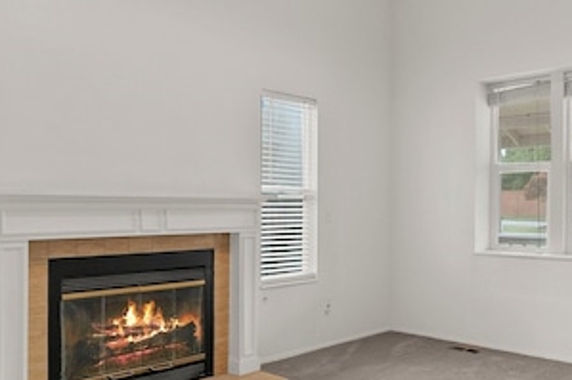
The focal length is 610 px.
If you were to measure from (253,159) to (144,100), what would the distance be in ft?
3.21

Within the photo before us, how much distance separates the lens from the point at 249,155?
4.88 m

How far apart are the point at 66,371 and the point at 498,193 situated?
376 centimetres

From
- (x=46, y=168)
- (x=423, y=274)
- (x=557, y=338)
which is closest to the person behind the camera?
(x=46, y=168)

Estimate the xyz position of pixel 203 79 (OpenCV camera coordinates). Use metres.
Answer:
(-0.57, -0.80, 4.63)

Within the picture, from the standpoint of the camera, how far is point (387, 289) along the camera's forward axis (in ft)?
19.8

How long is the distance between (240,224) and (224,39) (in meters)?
1.39

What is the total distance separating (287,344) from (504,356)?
182 cm

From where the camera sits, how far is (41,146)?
152 inches

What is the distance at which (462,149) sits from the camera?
5465mm

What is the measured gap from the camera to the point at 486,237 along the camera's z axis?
542 cm

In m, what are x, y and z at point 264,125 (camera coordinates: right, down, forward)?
(-0.14, -0.52, 5.05)

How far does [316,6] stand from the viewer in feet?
17.8

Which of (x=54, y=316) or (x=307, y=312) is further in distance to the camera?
(x=307, y=312)

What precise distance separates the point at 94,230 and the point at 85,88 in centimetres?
88

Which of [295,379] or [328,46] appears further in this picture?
[328,46]

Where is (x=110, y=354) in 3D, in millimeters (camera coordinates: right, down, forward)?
(-1128, 1086, 4188)

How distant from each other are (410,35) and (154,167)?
9.80 ft

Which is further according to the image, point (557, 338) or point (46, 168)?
point (557, 338)

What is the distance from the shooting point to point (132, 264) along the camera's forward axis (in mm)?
4252

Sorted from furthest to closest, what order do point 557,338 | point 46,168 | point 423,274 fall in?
point 423,274 > point 557,338 > point 46,168

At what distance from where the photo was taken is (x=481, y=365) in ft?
15.2

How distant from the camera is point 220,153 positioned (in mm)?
4709
